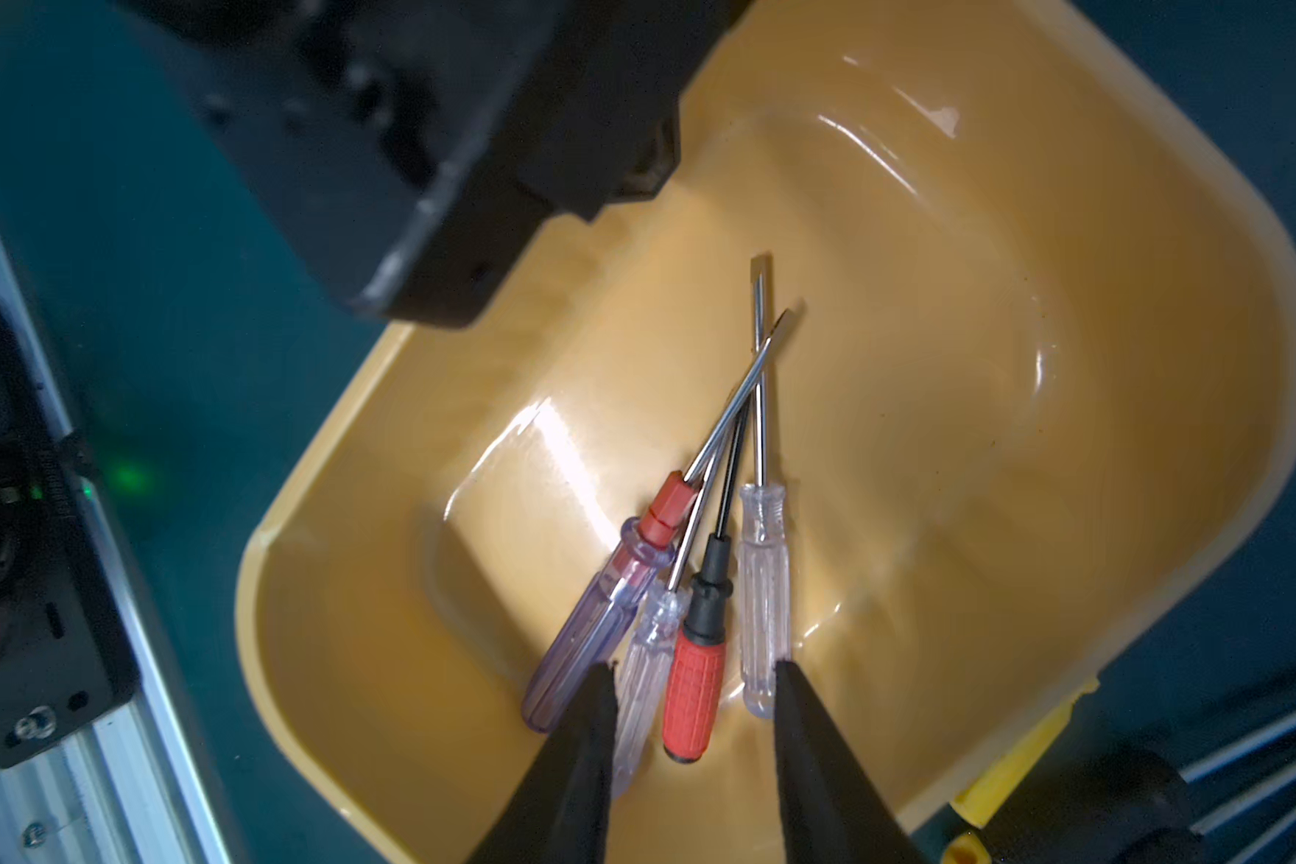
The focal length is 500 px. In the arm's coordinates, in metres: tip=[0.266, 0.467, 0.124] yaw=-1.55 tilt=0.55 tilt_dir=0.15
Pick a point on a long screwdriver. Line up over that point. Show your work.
Long screwdriver: pixel (601, 615)
Spot straight below the gripper: (701, 605)
Error right in the picture ≈ -0.035 m
Error up in the picture ≈ -0.004 m
Picture right, in the arm's axes = (cos(yaw), sin(yaw)) = (cos(-1.55), sin(-1.55)) = (0.021, -1.000)
Picture up, in the arm's axes = (-sin(yaw), cos(yaw)) = (1.000, 0.021)
Move = error right × picture right + error up × picture up = -0.035 × (0.021, -1.000) + (-0.004) × (1.000, 0.021) = (-0.005, 0.035) m
Goal = tip + move = (0.266, 0.467) + (-0.005, 0.035) = (0.261, 0.502) m
Length of the move = √((-0.005)² + 0.035²) = 0.035 m
Lined up already (within 0.02 m)? 0.035 ≥ 0.02, so no
